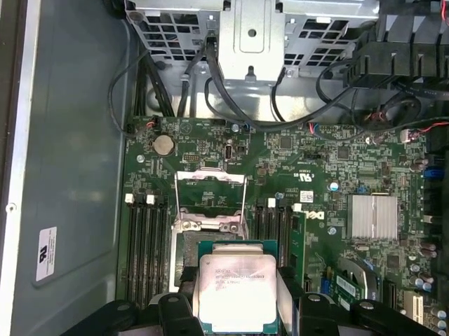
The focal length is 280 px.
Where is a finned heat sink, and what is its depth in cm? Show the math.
Pixel: (374, 216)
Endpoints: (348, 216), (397, 218)
Size in the image = sqrt((397 - 348)^2 + (218 - 216)^2) = 49 px
Real size: about 4.7 cm
Distance = focal length * real size / size in the image = 280 * 4.7 / 49 = 26.9 cm
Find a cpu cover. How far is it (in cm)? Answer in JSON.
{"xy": [210, 190], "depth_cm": 27.9}
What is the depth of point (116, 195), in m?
0.271
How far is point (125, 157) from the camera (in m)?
0.282
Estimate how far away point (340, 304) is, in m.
0.235
